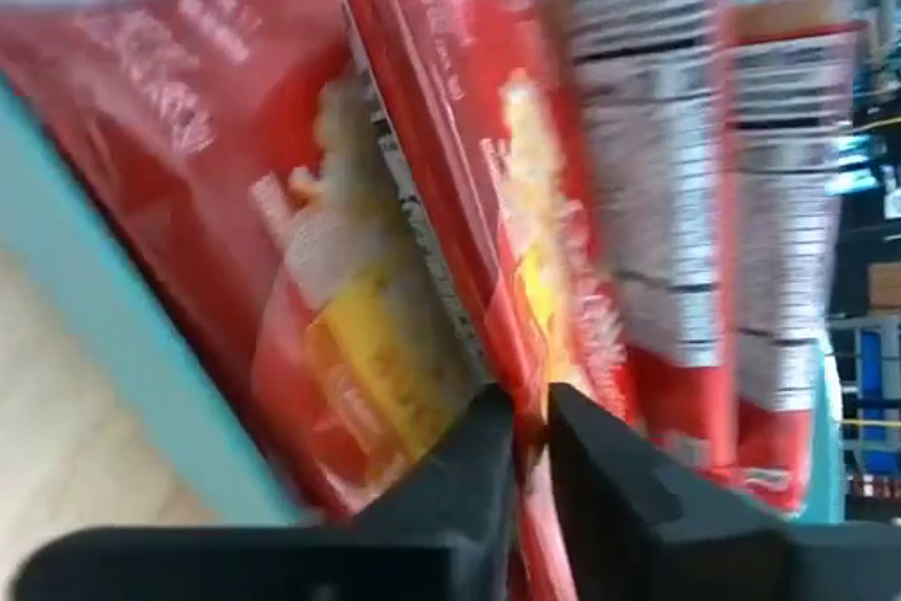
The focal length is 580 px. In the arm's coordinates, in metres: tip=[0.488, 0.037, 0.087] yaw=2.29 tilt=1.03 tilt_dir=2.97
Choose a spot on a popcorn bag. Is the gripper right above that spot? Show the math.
Popcorn bag: at (189, 88)
Where the gripper would land: (267, 409)
Gap right in the image ≈ -0.063 m
Gap up in the image ≈ 0.040 m
Image right, in the arm's axes = (cos(yaw), sin(yaw)) = (cos(2.29), sin(2.29)) = (-0.659, 0.752)
Image up, in the arm's axes = (-sin(yaw), cos(yaw)) = (-0.752, -0.659)
Move = gap right × image right + gap up × image up = -0.063 × (-0.659, 0.752) + 0.040 × (-0.752, -0.659) = (0.011, -0.074) m
Target = tip + move = (0.488, 0.037) + (0.011, -0.074) = (0.499, -0.037) m
Distance to move = √(0.011² + (-0.074)²) = 0.075 m
Lined up (within 0.02 m)? 0.075 ≥ 0.02, so no
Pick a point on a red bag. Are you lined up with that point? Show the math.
Red bag: at (521, 153)
Where the gripper would land: (267, 409)
Gap right in the image ≈ -0.011 m (measured parallel to the ground, though from here the point appears right of the landing spot)
Gap up in the image ≈ 0.045 m
Image right, in the arm's axes = (cos(yaw), sin(yaw)) = (cos(2.29), sin(2.29)) = (-0.659, 0.752)
Image up, in the arm's axes = (-sin(yaw), cos(yaw)) = (-0.752, -0.659)
Move = gap right × image right + gap up × image up = -0.011 × (-0.659, 0.752) + 0.045 × (-0.752, -0.659) = (-0.027, -0.038) m
Target = tip + move = (0.488, 0.037) + (-0.027, -0.038) = (0.461, -0.001) m
Distance to move = √((-0.027)² + (-0.038)²) = 0.047 m
Lined up (within 0.02 m)? 0.047 ≥ 0.02, so no
